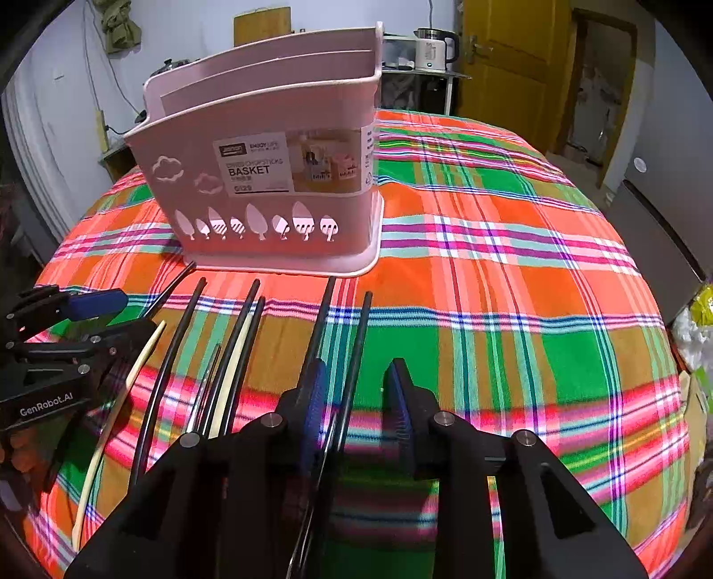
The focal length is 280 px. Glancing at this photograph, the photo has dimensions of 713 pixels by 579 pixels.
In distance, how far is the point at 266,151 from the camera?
0.106 meters

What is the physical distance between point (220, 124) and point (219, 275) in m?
0.102

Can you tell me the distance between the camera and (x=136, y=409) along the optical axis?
111mm

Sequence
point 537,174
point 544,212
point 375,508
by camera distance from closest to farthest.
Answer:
1. point 375,508
2. point 544,212
3. point 537,174

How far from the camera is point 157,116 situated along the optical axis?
11.4 centimetres

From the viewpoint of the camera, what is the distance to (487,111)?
1146mm

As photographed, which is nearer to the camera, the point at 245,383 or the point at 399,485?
the point at 399,485

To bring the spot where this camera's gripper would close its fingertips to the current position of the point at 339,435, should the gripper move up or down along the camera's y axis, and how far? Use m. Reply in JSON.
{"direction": "down", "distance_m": 0.022}

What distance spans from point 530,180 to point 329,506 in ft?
1.046

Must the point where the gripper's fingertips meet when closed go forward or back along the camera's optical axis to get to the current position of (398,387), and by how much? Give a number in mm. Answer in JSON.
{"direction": "back", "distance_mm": 32}

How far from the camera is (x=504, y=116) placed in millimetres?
1181

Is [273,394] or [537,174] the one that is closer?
[273,394]

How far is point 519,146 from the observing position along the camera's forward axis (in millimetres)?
293

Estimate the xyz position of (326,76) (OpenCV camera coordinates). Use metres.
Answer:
(-0.014, -0.115, 0.107)

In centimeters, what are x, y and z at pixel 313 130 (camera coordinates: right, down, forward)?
(-1.7, -6.9, 9.7)

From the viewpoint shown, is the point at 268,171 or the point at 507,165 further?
the point at 507,165

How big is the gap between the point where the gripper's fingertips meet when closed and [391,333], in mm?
27

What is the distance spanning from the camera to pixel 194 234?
15.7 centimetres

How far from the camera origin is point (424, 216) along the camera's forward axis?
0.632ft

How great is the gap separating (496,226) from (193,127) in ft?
0.671

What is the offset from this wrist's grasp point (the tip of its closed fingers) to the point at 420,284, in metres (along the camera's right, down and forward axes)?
(0.037, -0.045, 0.025)

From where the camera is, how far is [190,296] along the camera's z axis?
15.7cm

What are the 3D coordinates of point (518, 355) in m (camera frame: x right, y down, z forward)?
(0.085, 0.030, 0.123)

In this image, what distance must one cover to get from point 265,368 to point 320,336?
32 millimetres

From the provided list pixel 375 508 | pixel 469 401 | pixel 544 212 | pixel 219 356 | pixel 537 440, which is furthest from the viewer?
pixel 544 212

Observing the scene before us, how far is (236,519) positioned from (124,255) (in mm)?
256

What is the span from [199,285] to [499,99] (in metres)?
1.720
